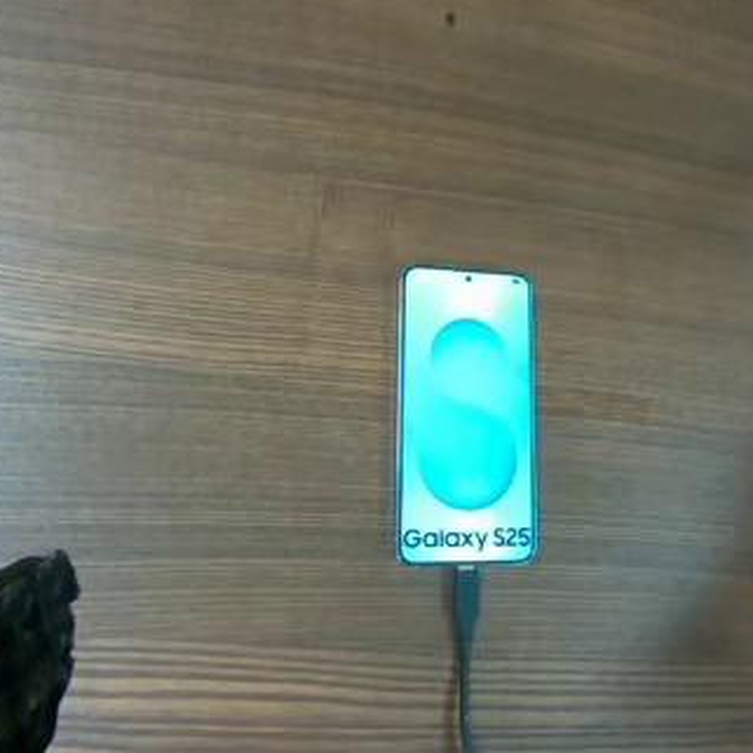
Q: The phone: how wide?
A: ~69 millimetres.
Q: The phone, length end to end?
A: ~144 millimetres.
